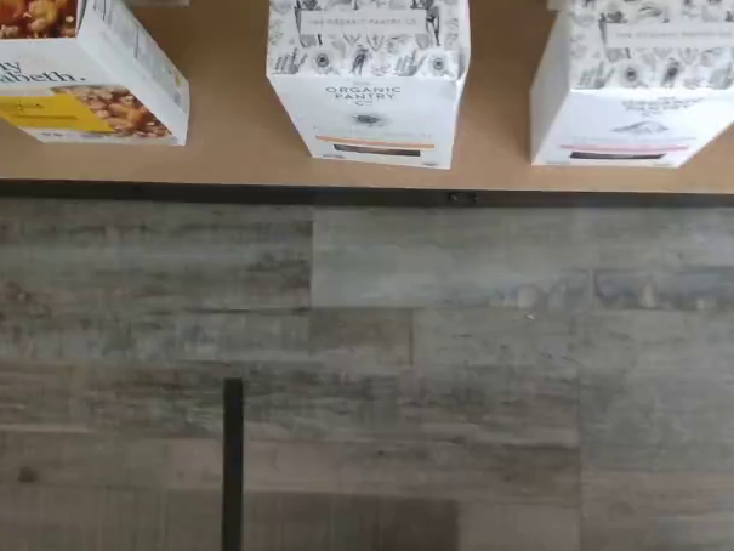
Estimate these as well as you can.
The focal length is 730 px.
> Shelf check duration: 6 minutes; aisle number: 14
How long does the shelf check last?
6 minutes
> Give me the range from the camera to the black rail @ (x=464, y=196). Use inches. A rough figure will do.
26 in
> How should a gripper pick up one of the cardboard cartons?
Grip it gently by its sides so the cardboard isn't crushed.
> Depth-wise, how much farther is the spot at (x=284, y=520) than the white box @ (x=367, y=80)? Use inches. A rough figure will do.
8 in
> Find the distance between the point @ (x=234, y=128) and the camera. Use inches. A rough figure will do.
25 in
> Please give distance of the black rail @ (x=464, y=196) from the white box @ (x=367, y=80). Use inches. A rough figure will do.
8 in
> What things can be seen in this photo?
Printed cartons, a tan shelf, wood-look flooring, a black strip
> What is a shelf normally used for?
It is used to store or display items off the floor.
